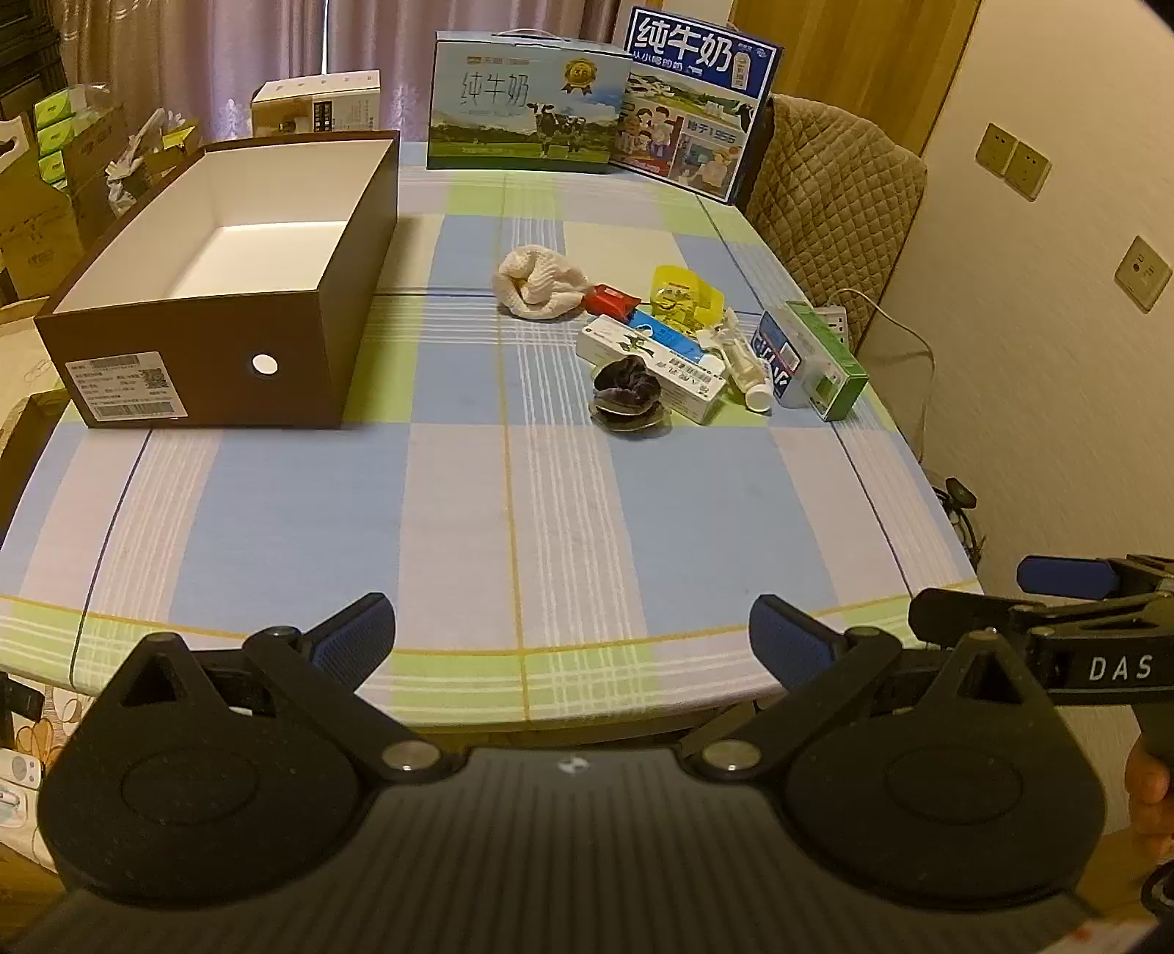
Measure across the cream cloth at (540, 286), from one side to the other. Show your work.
Real size ~ 6.9 cm
Edges: (524, 319), (557, 252)
Apparent size = sqrt((557 - 524)**2 + (319 - 252)**2) = 75 px
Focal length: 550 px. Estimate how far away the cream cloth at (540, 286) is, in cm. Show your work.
Depth = focal length * real size / apparent size = 550 * 6.9 / 75 = 50.6 cm
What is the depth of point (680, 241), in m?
0.656
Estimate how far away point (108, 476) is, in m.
0.300
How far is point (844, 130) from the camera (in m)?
0.767
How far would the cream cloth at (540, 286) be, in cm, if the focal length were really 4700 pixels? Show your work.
Depth = focal length * real size / apparent size = 4700 * 6.9 / 75 = 432.4 cm
